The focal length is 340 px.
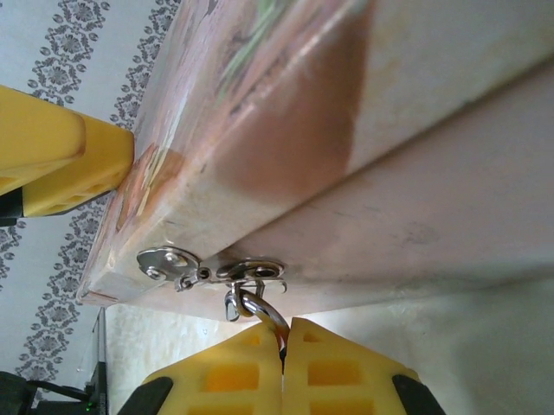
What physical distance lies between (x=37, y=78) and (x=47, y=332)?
461 millimetres

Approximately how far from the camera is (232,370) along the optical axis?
2.80 inches

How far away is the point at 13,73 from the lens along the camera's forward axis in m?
0.56

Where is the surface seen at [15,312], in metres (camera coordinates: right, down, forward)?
(-0.472, 0.183, 0.606)

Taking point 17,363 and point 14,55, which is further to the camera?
point 17,363

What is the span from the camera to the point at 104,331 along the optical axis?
1.845 feet

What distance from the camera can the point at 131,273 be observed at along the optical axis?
92 millimetres

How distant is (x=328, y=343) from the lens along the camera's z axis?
0.08 meters

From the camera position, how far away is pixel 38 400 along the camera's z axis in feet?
1.26

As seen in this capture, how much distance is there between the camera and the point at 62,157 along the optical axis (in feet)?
0.36

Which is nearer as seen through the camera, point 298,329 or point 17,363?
point 298,329

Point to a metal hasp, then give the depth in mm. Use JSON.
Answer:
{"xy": [246, 271], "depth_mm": 84}

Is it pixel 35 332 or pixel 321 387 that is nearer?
pixel 321 387

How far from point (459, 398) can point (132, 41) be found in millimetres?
729

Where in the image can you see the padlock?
(258, 313)

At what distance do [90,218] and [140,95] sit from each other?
0.25 meters

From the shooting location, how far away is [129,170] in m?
0.15

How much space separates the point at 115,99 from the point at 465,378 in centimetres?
69.6

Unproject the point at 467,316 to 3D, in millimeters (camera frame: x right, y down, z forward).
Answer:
(52, 29, 93)
